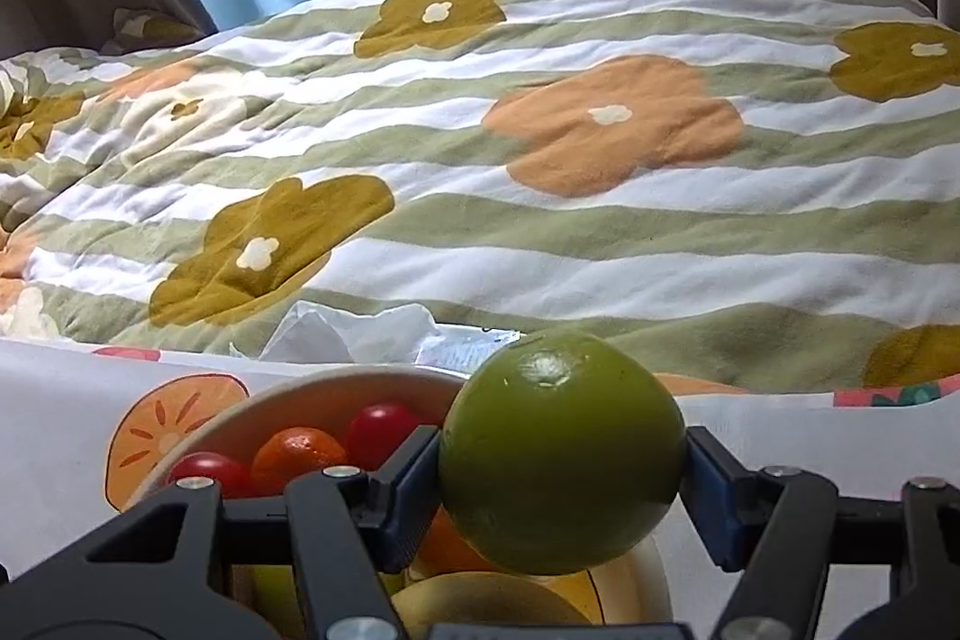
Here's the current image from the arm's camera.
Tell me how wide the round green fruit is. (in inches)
1.8
